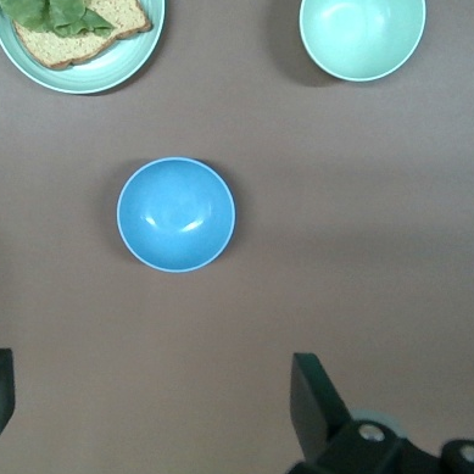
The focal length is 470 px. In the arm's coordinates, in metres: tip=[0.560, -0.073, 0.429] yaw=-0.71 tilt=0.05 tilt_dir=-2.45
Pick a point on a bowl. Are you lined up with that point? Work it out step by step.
Bowl: pixel (174, 206)
Going straight down, the gripper lands at: (177, 204)
Offset right in the picture ≈ -0.003 m
Offset up in the picture ≈ -0.003 m
Picture right, in the arm's axes = (cos(yaw), sin(yaw)) = (cos(-0.71), sin(-0.71)) = (0.758, -0.652)
Picture up, in the arm's axes = (-sin(yaw), cos(yaw)) = (0.652, 0.758)
Move = offset right × picture right + offset up × picture up = -0.003 × (0.758, -0.652) + (-0.003) × (0.652, 0.758) = (-0.004, 0.000) m
New position = tip + move = (0.560, -0.073) + (-0.004, 0.000) = (0.556, -0.073) m
Distance to move = √((-0.004)² + 0.000²) = 0.004 m
Lined up (within 0.02 m)? 0.004 < 0.02, so yes
